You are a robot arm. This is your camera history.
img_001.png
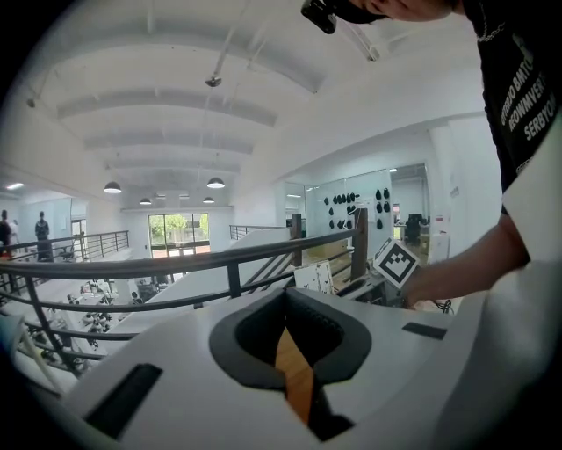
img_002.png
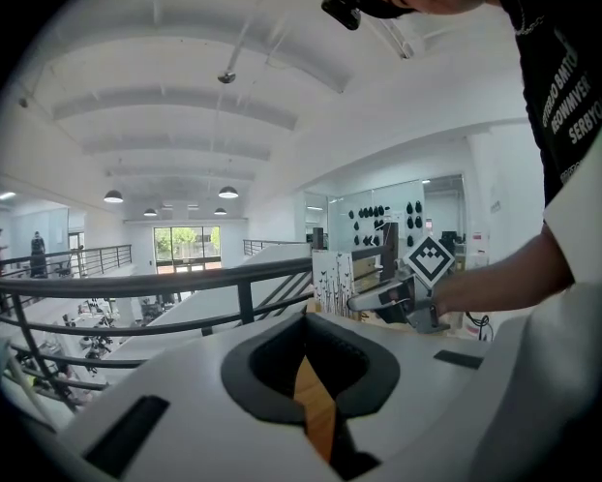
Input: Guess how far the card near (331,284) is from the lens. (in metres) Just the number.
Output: 0.25
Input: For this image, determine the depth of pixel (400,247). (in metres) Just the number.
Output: 3.20
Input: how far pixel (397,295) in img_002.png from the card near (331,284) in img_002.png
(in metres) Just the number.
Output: 0.11
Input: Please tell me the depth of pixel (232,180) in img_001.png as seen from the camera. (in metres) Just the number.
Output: 6.20
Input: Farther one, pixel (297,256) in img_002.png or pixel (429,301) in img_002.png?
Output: pixel (297,256) in img_002.png
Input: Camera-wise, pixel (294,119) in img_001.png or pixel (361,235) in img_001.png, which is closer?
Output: pixel (361,235) in img_001.png
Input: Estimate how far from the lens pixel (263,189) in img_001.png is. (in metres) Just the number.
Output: 4.11
